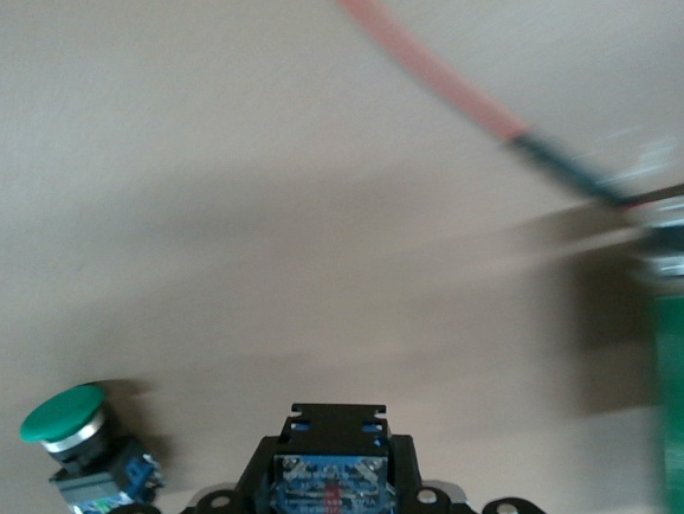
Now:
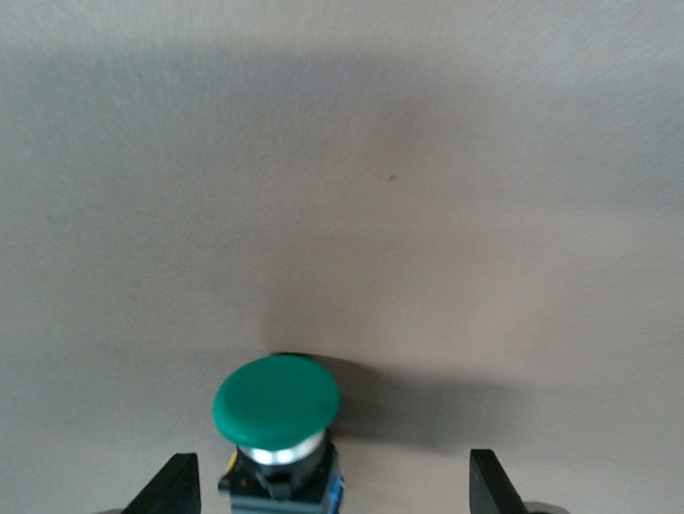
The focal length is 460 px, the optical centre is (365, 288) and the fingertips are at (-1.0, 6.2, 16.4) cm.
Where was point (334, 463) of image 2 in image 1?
[129, 447]
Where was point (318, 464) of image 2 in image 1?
[105, 449]
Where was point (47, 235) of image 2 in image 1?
out of view
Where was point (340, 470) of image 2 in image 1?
[142, 453]
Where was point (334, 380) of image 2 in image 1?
[97, 393]
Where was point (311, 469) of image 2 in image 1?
[99, 452]
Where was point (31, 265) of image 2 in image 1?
out of view
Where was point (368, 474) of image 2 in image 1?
[177, 454]
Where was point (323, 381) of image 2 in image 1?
[88, 393]
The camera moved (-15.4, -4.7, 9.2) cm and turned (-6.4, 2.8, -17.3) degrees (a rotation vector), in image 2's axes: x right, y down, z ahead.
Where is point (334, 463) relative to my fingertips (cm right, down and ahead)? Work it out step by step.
Same point in image 1: (129, 447)
Lens distortion: small
Corrected for the turn = (129, 447) rotated by (6.4, -2.8, 17.3) degrees = (76, 316)
Disparity in x = 76 - 334 = -258 px
Pixels from centre = 76 - 365 = -289 px
Depth = (focal length × move right - pixels from centre × move ahead) / disparity = (460 × (-15.4) - (-289) × 9.2) / (-258) = (-7084 - (-2658.8)) / (-258) = -4425.2 / (-258) = 17.2 cm
Right of the camera = (x - centre x) × depth / focal length = (334 - 365) × 17.2 / 460 = -1.2 cm
Down from the camera = (y - centre y) × depth / focal length = (463 - 288) × 17.2 / 460 = 6.5 cm
From the fingertips = (right, down, depth) - fingertips = (-1.2, 6.5, 17.2) - (-1.0, 6.2, 16.4) = (-0.2, 0.3, 0.8) cm
Between the fingers? maybe
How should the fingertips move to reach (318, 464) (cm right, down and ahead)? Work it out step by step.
Same point in image 1: (105, 449)
Lens distortion: small
Corrected for the turn = (105, 449) rotated by (6.4, -2.8, 17.3) degrees = (52, 311)
Disparity in x = 52 - 318 = -266 px
Pixels from centre = 52 - 365 = -313 px
Depth = (focal length × move right - pixels from centre × move ahead) / disparity = (460 × (-15.4) - (-313) × 9.2) / (-266) = (-7084 - (-2879.6)) / (-266) = -4204.4 / (-266) = 15.8 cm
Right of the camera = (x - centre x) × depth / focal length = (318 - 365) × 15.8 / 460 = -1.6 cm
Down from the camera = (y - centre y) × depth / focal length = (464 - 288) × 15.8 / 460 = 6.0 cm
From the fingertips = (right, down, depth) - fingertips = (-1.6, 6.0, 15.8) - (-1.0, 6.2, 16.4) = (-0.6, -0.2, -0.6) cm
Between the fingers? yes
